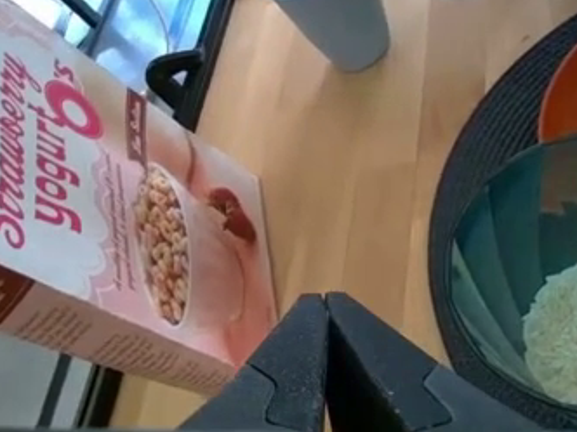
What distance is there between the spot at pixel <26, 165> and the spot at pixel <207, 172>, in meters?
~0.173 m.
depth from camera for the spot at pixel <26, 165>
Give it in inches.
~10.9 in.
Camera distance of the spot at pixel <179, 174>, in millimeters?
~407 mm.
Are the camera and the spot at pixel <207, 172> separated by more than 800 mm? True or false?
False.
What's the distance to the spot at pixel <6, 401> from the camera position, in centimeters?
~194.3 cm.
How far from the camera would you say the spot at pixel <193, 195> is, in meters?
~0.408 m.
